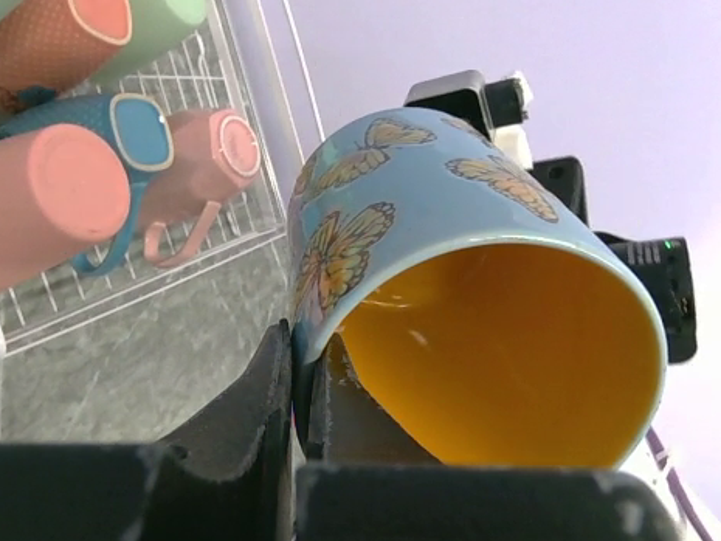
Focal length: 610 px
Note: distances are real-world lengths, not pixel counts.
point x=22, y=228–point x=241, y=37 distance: 55.2 centimetres
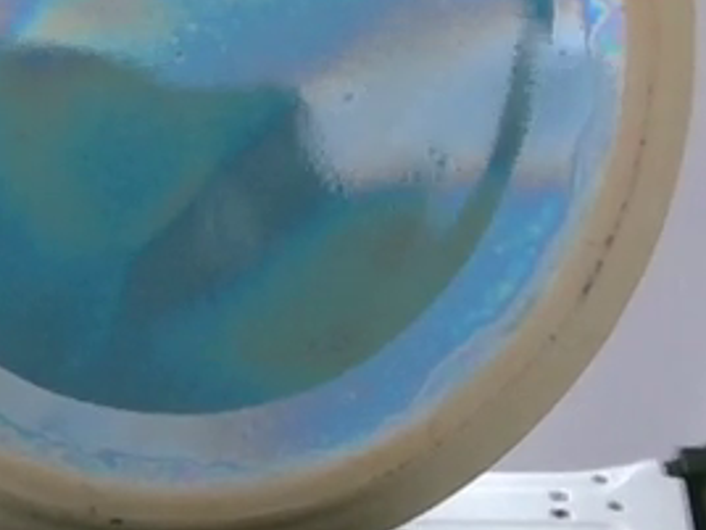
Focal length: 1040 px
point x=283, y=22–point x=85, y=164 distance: 2.1 centimetres
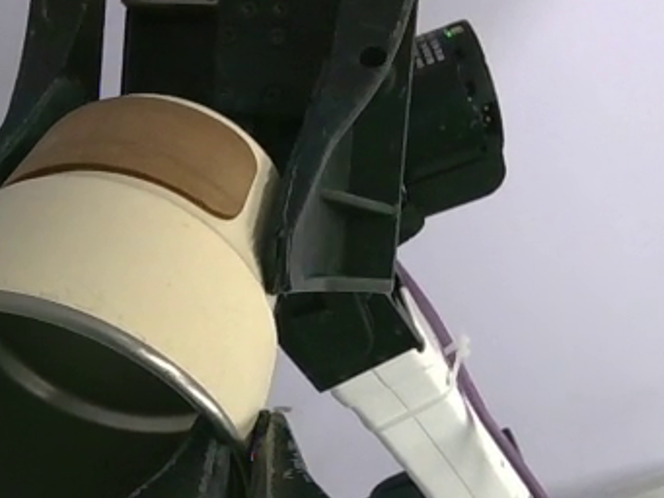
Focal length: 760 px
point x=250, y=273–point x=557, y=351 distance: 76.7 centimetres
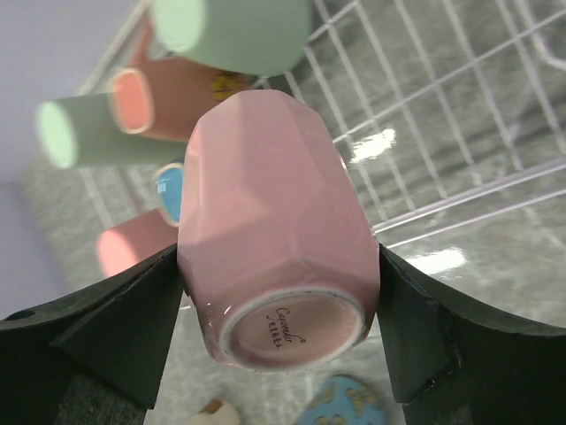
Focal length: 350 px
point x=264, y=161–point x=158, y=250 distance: 20.8 centimetres
